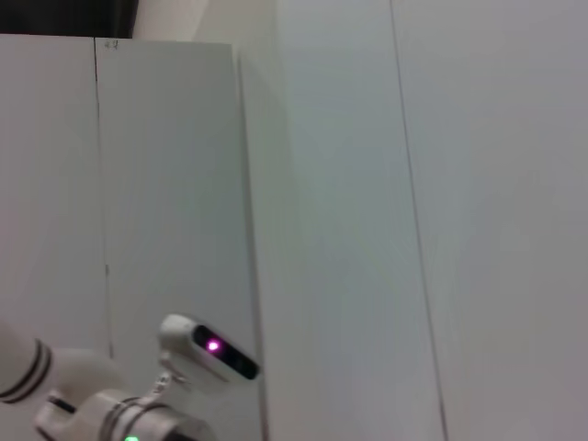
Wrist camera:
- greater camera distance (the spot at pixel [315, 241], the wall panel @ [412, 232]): The spot at pixel [315, 241].
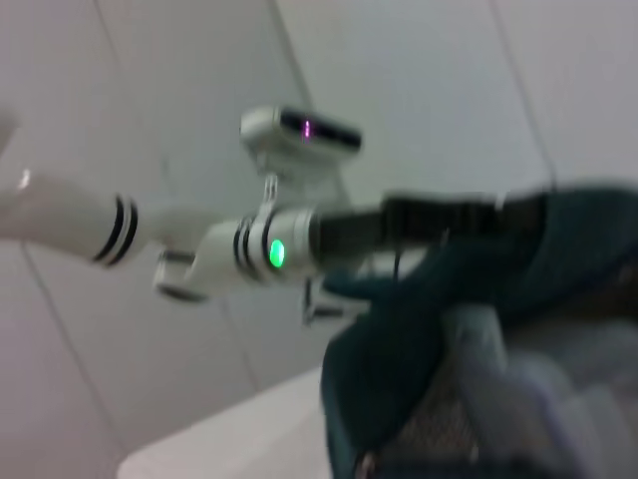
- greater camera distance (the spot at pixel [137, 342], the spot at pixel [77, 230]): The spot at pixel [137, 342].
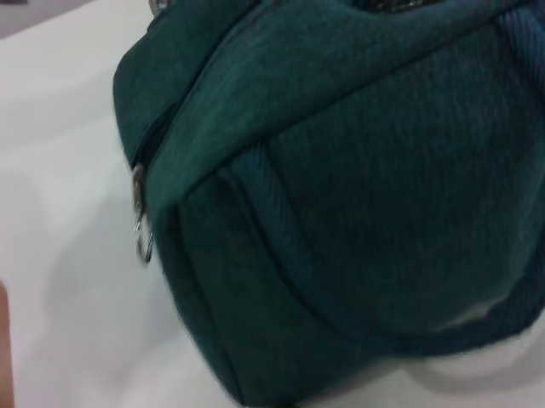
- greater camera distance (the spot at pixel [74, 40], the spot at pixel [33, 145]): The spot at pixel [74, 40].
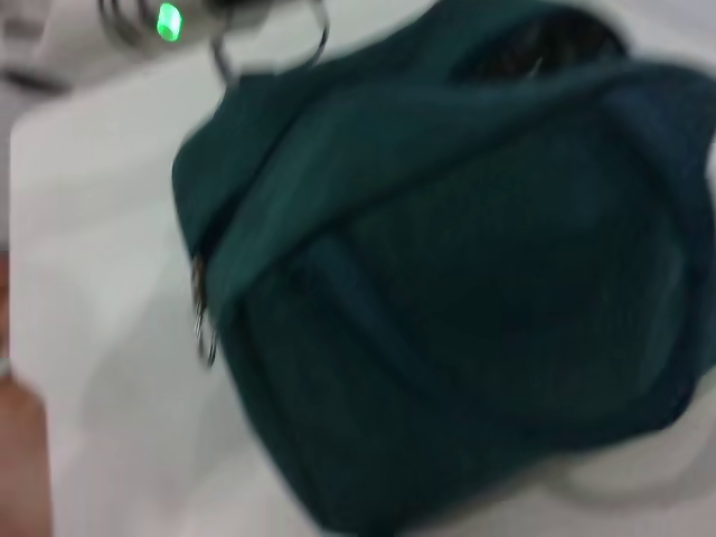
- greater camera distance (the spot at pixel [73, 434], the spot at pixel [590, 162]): The spot at pixel [73, 434].
